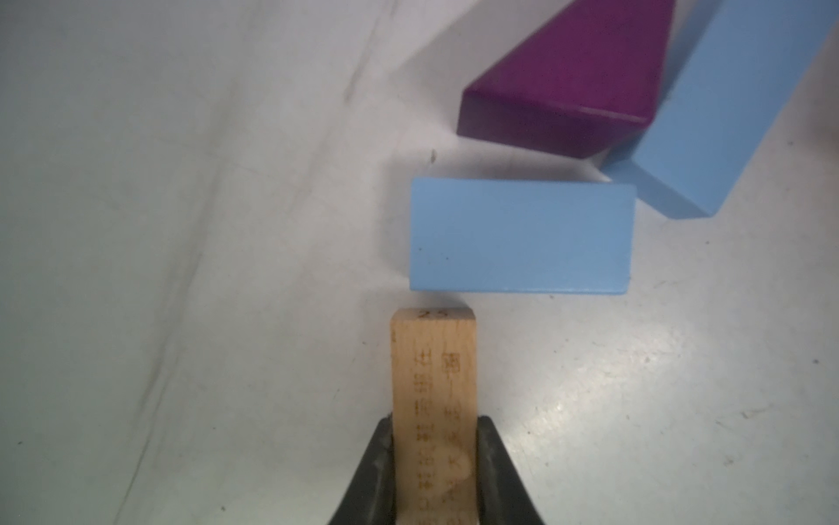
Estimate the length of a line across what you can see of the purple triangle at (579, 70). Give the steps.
Physical size: about 3.2 cm
Opposite edges: (504, 56), (659, 85)
Apparent size = sqrt((659 - 504)^2 + (85 - 56)^2) = 158 px
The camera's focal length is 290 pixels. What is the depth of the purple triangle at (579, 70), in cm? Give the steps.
Distance = focal length * physical size / apparent size = 290 * 3.2 / 158 = 5.9 cm
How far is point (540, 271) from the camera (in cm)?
7.7
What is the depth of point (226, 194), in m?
0.09
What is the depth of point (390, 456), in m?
0.08
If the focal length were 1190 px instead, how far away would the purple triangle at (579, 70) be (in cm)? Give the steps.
Distance = focal length * physical size / apparent size = 1190 * 3.2 / 158 = 24.1 cm
